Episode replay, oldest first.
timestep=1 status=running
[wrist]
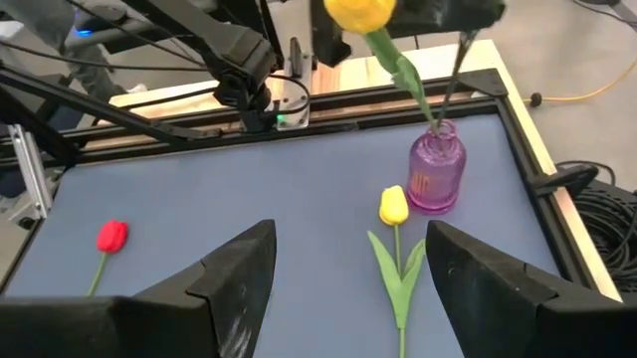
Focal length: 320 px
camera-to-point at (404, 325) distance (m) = 0.34
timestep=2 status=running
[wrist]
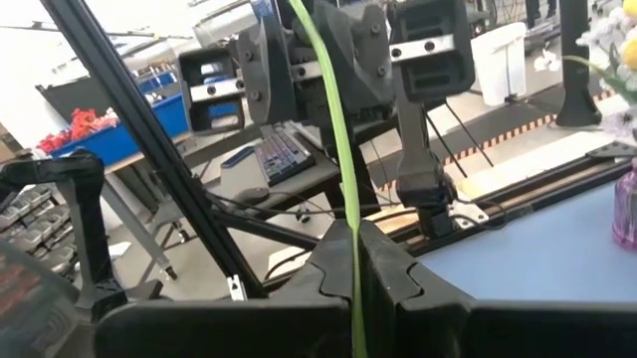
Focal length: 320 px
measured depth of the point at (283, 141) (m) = 1.20
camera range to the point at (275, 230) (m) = 0.53
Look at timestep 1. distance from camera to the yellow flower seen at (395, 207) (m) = 0.39
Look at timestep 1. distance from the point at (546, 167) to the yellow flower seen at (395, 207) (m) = 0.20
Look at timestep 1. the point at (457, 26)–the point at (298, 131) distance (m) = 0.32
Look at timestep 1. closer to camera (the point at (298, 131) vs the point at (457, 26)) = point at (457, 26)
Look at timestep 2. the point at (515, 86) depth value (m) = 2.96
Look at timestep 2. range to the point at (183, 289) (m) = 2.32
